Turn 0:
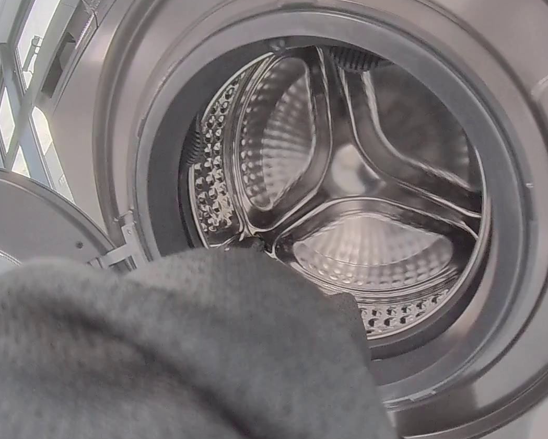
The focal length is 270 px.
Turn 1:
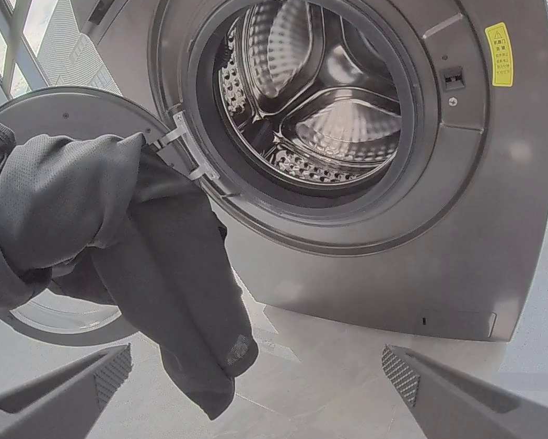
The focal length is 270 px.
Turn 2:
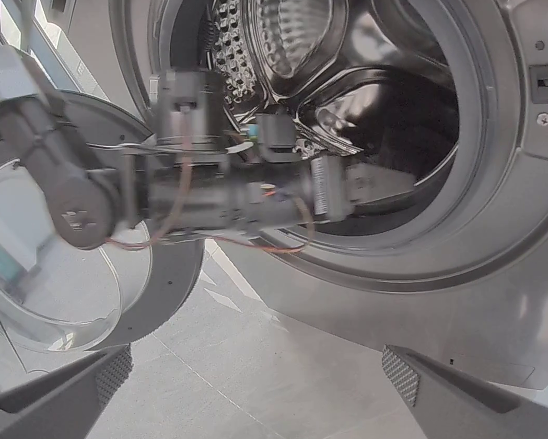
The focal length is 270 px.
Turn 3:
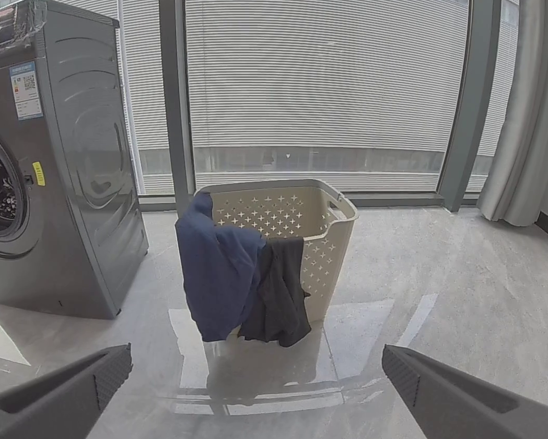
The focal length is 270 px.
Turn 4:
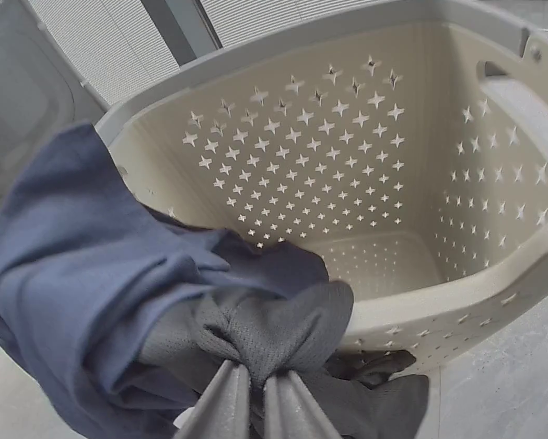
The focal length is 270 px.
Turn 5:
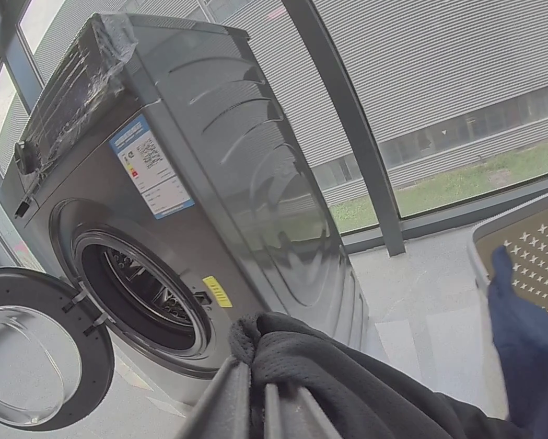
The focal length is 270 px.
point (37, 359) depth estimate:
42.4 centimetres.
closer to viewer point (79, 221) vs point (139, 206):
Point (139, 206).
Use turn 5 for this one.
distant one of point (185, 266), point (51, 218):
Point (51, 218).
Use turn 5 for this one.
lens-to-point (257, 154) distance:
40.7 centimetres.
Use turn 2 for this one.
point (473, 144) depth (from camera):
15.1 centimetres.
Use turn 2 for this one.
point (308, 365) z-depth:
52.6 centimetres.
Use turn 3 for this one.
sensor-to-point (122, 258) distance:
76.6 centimetres.
